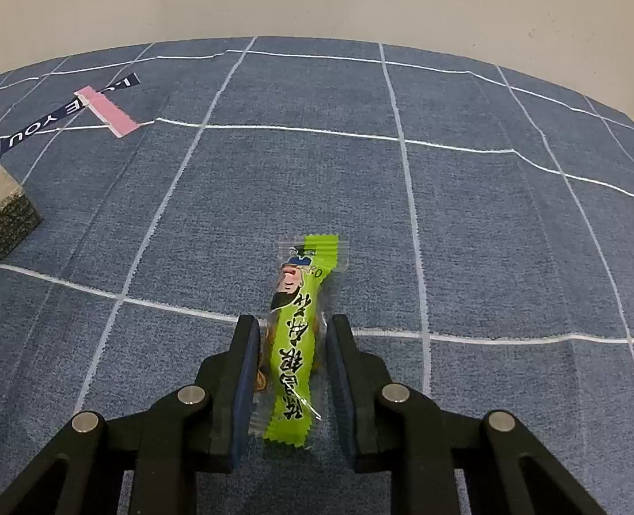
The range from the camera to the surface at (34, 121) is 0.224 metres.
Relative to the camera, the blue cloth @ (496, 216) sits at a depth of 0.171 metres.
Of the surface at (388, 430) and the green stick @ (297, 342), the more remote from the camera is the green stick @ (297, 342).
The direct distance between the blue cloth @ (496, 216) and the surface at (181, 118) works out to 0.203 metres.
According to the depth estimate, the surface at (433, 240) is 0.160 metres from the camera.
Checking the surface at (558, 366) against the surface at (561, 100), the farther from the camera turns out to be the surface at (561, 100).
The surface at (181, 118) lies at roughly 0.213 metres from the camera.
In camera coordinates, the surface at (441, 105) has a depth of 0.236 metres.
